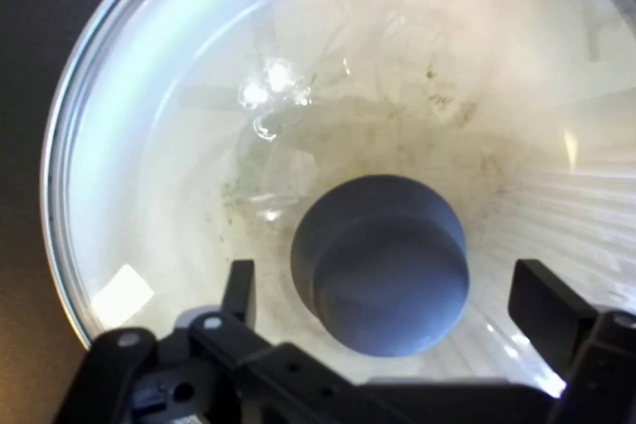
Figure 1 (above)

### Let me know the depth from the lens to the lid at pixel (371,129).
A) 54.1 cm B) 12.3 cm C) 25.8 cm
C) 25.8 cm

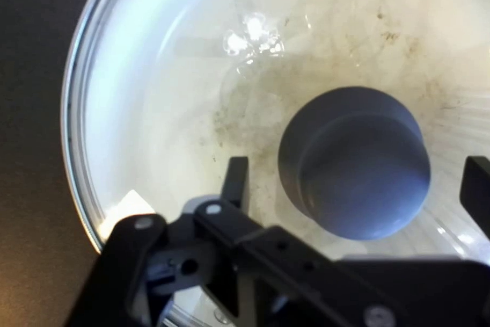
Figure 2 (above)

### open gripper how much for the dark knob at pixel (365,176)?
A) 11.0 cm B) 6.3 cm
B) 6.3 cm

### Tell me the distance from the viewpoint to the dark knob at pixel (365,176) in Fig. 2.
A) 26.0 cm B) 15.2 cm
B) 15.2 cm

